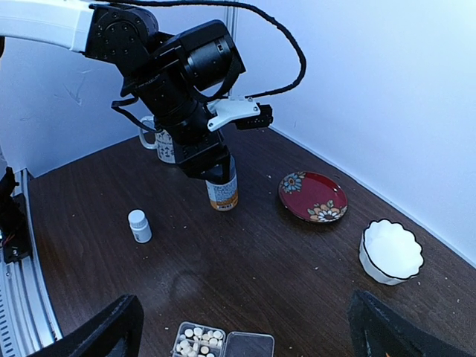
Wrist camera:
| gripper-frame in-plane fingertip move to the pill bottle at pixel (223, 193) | left 3 cm, down 10 cm |
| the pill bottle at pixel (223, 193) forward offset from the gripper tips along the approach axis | 31 cm |
